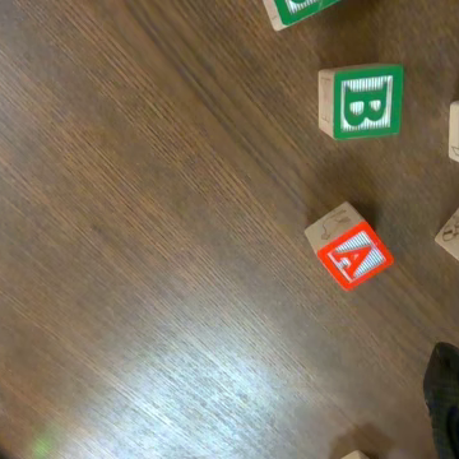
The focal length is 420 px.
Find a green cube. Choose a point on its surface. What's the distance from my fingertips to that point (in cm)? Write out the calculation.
Where the fingertips would meet: at (191, 376), depth ≈ 9.5 cm
Green cube: at (361, 89), depth ≈ 18.3 cm
Forward = object depth - fingertip depth = 18.3 - 9.5 = 8.8 cm
Right of the fingertips ≈ 7.5 cm
Down from the fingertips ≈ -9.6 cm
Distance = √(forward² + right² + down²) = √(8.8² + 7.5² + (-9.6)²) = 15.0 cm
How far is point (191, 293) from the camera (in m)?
0.263
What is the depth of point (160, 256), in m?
0.254
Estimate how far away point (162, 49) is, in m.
0.209
